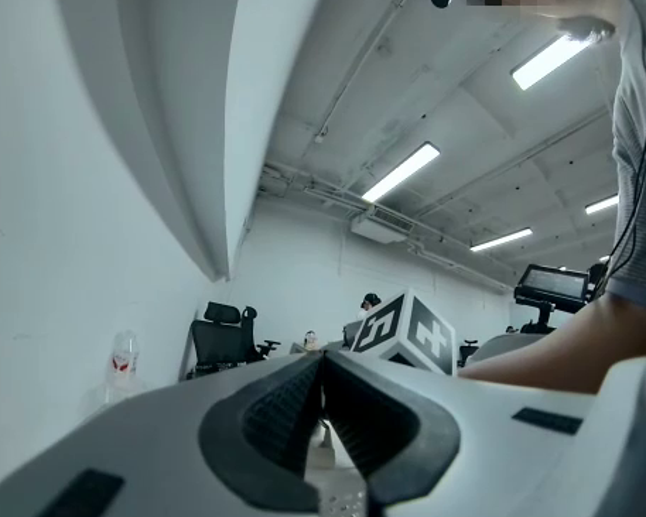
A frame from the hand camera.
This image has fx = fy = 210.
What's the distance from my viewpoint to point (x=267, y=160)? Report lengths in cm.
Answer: 283.3 centimetres
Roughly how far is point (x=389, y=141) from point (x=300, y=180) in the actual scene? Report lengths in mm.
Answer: 1464 millimetres
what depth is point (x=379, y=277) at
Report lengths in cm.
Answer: 424.2 centimetres
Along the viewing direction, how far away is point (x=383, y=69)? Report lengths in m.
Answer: 1.571 metres
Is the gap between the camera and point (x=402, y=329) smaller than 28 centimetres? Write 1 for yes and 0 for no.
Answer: 1
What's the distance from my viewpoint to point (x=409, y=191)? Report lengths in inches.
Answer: 131.7 inches
